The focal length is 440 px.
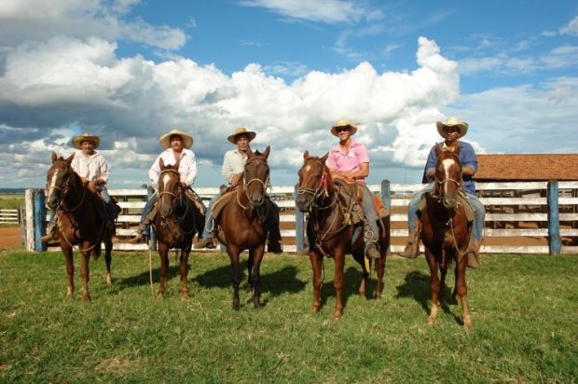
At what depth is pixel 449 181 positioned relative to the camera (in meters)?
6.04

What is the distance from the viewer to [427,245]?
7.05 meters

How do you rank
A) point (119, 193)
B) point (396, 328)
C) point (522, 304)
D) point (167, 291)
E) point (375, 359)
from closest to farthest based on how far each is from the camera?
point (375, 359), point (396, 328), point (522, 304), point (167, 291), point (119, 193)

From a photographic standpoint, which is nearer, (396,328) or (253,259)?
(396,328)

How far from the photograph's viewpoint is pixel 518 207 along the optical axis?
2439 cm

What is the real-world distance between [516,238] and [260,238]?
15.7 meters

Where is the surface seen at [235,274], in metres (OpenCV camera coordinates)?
(-0.97, 1.50, 7.91)

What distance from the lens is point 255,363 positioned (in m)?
5.18

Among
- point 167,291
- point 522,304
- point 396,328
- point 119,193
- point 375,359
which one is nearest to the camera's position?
point 375,359

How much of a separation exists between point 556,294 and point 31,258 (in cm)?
1388

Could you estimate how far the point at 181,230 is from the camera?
879cm

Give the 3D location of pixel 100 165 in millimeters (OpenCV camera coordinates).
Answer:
(-4270, -601, 9867)

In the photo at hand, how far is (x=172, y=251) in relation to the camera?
571 inches

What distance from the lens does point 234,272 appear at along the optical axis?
793 centimetres

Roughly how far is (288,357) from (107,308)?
3.89m

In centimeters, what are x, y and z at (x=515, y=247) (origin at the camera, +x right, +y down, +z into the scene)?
(679, 167, 1311)

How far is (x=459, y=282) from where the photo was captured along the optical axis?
6715mm

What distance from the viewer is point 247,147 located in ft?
29.5

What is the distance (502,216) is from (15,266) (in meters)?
14.4

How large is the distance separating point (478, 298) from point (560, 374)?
135 inches

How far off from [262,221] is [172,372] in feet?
10.8

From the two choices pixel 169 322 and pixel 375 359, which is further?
pixel 169 322

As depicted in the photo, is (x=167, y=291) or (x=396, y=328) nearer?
(x=396, y=328)
